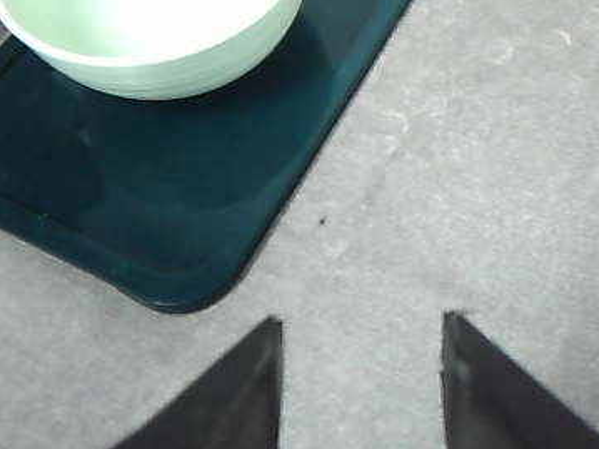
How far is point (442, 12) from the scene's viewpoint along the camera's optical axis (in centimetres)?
35.2

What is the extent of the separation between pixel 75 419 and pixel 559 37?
25.9 centimetres

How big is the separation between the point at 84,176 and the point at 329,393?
0.140m

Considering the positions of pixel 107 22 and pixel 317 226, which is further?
pixel 107 22

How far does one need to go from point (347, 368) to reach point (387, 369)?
1.5cm

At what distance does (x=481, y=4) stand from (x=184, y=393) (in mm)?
300

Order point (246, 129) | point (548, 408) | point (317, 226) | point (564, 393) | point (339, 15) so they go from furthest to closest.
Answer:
1. point (339, 15)
2. point (246, 129)
3. point (317, 226)
4. point (564, 393)
5. point (548, 408)

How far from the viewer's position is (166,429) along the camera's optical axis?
0.091 meters

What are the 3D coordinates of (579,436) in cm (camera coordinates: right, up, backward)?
(3.1, -2.4, -8.5)

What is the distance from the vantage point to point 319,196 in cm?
31.6

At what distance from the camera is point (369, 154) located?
322 mm

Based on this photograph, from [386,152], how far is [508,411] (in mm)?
236

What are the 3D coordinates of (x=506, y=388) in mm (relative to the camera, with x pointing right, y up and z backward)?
(27, -21, -98)

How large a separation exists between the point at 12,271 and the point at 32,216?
0.023 m

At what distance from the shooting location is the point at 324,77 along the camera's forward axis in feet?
1.111

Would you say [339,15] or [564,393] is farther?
[339,15]

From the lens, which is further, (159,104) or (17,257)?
(159,104)

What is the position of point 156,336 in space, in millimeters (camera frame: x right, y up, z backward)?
(-54, -42, -298)

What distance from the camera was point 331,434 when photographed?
10.76 inches

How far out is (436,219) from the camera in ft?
0.999

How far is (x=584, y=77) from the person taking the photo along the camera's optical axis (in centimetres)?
32.6

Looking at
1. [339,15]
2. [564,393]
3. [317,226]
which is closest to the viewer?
[564,393]

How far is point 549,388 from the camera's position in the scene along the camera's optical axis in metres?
0.270
